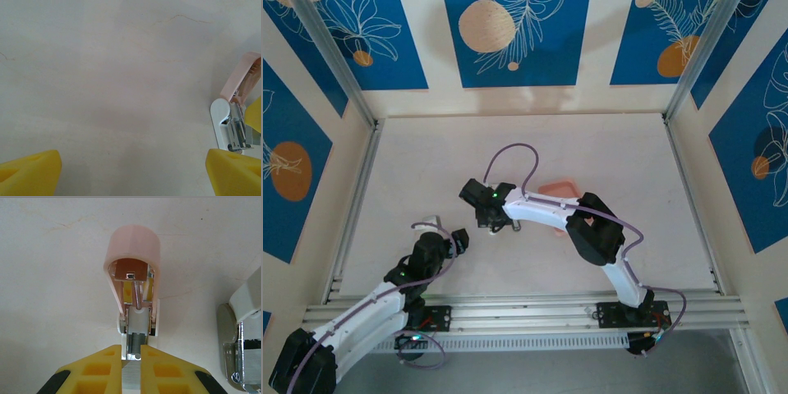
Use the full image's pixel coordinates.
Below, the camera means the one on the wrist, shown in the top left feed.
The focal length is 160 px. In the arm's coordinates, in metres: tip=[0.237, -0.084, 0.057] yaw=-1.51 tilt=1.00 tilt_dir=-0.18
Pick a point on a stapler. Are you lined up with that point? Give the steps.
Stapler: at (228, 118)
Where the gripper would land if lowered straight down: (114, 165)
Gap right in the image ≈ 0.119 m
Gap up in the image ≈ 0.048 m
Image right, in the arm's axes = (cos(yaw), sin(yaw)) = (cos(-1.51), sin(-1.51)) = (0.061, -0.998)
Image up, in the arm's axes = (-sin(yaw), cos(yaw)) = (0.998, 0.061)
Move = gap right · image right + gap up · image up = 0.119 · (0.061, -0.998) + 0.048 · (0.998, 0.061) = (0.055, -0.116) m
Goal = tip + move = (0.237, -0.084) + (0.055, -0.116) = (0.292, -0.200) m
Distance to move = √(0.055² + (-0.116)²) = 0.128 m
Lined up (within 0.02 m)? 0.128 ≥ 0.02, so no
